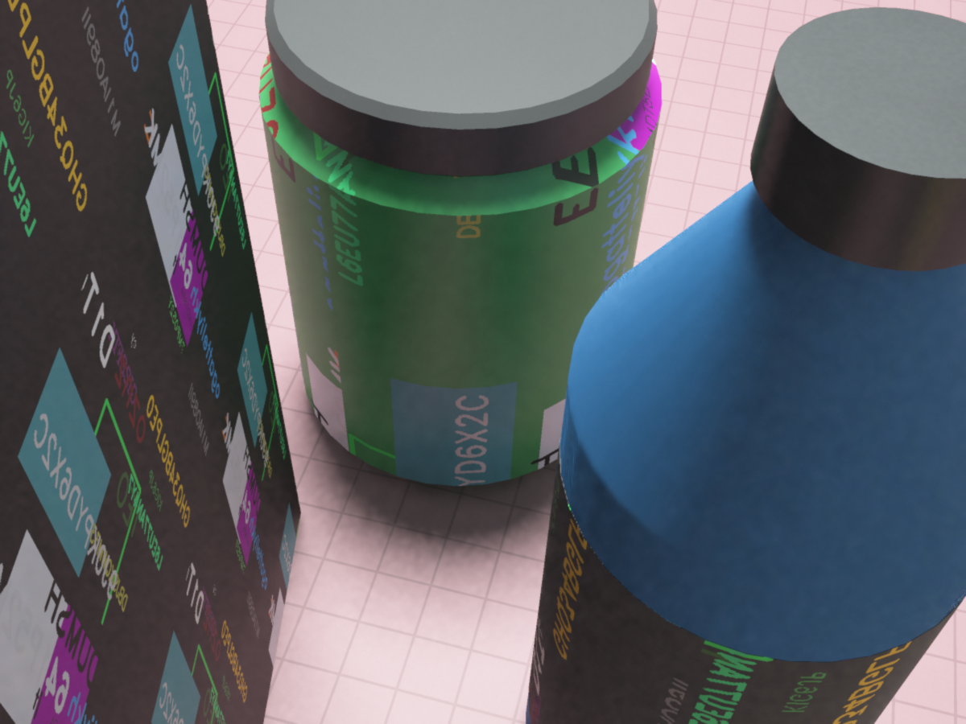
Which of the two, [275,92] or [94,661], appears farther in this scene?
[275,92]

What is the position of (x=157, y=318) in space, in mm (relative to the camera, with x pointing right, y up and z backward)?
(-46, 6, -159)

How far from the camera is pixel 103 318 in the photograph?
13.8cm

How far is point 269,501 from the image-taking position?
24.7 cm

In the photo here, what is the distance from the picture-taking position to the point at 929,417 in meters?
0.13

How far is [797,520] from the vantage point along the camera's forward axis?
138mm

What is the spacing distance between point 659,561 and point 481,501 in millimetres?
145

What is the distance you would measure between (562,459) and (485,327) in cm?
7.6

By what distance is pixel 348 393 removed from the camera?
0.900 feet

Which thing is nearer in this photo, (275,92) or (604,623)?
(604,623)

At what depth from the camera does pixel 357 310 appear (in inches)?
9.72

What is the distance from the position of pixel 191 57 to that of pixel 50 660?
9.0 cm

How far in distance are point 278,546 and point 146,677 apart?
0.318 ft

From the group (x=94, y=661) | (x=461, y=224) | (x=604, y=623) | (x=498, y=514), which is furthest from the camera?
(x=498, y=514)

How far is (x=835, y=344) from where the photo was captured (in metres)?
0.13

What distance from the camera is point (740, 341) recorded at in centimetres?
13.6

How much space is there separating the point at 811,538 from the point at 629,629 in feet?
0.13

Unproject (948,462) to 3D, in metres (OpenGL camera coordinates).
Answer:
(0.056, -0.012, -0.137)

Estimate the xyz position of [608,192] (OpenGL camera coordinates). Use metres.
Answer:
(0.026, 0.034, -0.230)

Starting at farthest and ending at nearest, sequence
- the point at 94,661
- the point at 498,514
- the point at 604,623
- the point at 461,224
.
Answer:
the point at 498,514 > the point at 461,224 > the point at 604,623 > the point at 94,661

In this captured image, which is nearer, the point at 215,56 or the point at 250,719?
the point at 215,56

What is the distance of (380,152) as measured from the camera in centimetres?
21.4

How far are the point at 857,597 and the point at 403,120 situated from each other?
0.381ft
